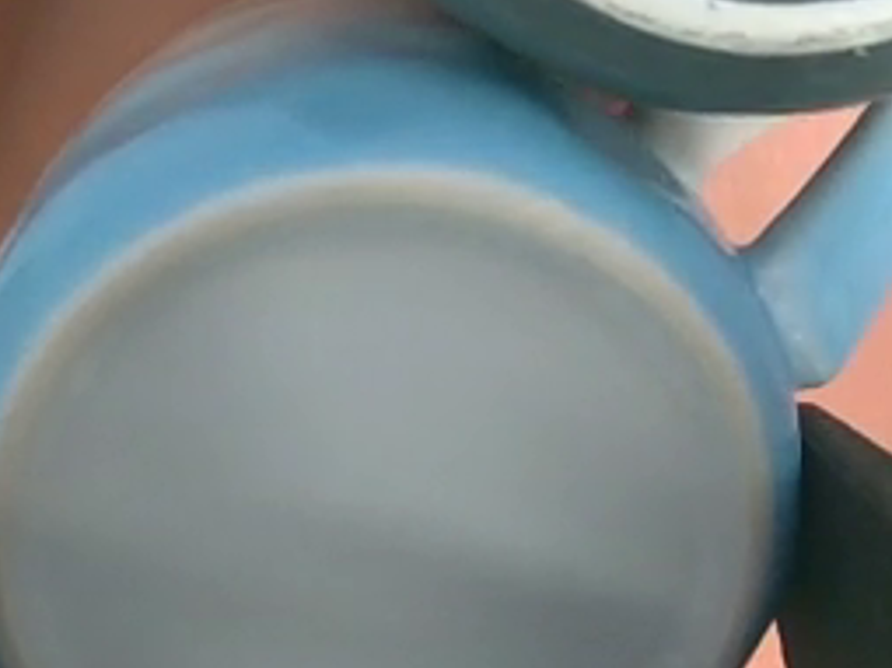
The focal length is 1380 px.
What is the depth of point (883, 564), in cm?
11.0
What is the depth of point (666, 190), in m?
0.119
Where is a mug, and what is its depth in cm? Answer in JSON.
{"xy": [376, 386], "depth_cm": 11.3}
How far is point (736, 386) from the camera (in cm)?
11.6
